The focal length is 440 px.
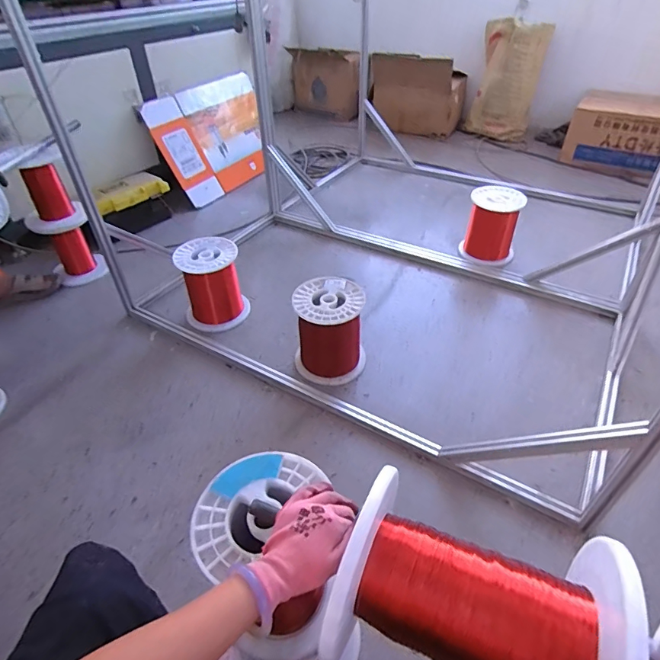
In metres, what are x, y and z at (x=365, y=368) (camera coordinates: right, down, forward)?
(0.104, 0.113, 1.289)

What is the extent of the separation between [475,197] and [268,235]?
848 mm

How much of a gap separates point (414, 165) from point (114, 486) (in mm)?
2037

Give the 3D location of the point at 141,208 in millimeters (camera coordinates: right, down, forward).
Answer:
(-789, -508, 1831)

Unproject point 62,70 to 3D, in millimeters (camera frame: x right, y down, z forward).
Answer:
(-842, -818, 1380)

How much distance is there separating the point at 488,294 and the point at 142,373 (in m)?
1.183

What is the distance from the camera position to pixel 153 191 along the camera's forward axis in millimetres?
1852

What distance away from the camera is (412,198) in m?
2.156

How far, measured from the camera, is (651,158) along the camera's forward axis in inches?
86.00

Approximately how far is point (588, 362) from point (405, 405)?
22.90 inches

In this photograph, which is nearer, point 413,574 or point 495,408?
point 413,574

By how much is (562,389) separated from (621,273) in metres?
0.605

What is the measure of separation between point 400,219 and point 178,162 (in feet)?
3.463

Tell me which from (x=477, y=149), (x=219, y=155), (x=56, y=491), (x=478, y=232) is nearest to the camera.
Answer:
(x=56, y=491)

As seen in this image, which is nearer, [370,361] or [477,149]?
[370,361]

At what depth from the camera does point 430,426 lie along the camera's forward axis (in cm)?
115.7

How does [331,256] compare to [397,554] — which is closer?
[397,554]

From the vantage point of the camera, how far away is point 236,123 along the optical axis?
2197 mm

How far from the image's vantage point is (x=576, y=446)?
0.794m

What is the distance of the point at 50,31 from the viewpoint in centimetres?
134.9

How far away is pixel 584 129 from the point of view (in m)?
2.232

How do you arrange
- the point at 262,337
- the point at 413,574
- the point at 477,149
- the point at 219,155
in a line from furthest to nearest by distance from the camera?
the point at 477,149
the point at 219,155
the point at 262,337
the point at 413,574

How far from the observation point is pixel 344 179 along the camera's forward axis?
225.5 cm
